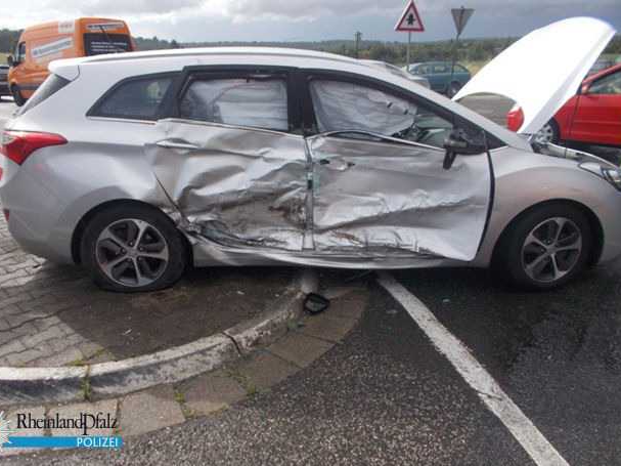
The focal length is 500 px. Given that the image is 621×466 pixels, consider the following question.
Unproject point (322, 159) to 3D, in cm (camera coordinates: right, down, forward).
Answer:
(8, -50, 339)

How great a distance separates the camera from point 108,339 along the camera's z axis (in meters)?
2.97

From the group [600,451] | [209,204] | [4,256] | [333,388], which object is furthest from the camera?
[4,256]

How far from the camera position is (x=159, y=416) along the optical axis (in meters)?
2.49

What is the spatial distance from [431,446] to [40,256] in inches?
114

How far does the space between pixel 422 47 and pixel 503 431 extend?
4041 centimetres

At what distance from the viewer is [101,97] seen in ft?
11.1

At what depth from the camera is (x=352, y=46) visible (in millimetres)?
21542

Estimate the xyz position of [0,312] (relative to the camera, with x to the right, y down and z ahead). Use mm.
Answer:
(-2036, 524, 3236)

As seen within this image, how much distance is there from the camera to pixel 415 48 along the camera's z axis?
3893cm

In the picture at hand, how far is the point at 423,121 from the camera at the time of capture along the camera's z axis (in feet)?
11.7

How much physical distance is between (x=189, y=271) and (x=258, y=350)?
44.7 inches

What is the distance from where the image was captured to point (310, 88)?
346 cm

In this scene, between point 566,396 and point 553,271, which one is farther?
point 553,271

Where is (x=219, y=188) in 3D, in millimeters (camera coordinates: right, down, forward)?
(-629, -304, 3429)

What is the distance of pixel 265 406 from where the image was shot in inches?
101

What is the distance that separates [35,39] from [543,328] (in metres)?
16.4

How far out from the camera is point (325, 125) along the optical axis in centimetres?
344

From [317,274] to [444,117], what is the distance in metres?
1.50

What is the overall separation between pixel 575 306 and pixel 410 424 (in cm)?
184

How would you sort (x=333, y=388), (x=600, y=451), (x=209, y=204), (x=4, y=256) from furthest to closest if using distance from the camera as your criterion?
(x=4, y=256) → (x=209, y=204) → (x=333, y=388) → (x=600, y=451)

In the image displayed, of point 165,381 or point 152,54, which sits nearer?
point 165,381

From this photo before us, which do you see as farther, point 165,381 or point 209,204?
point 209,204
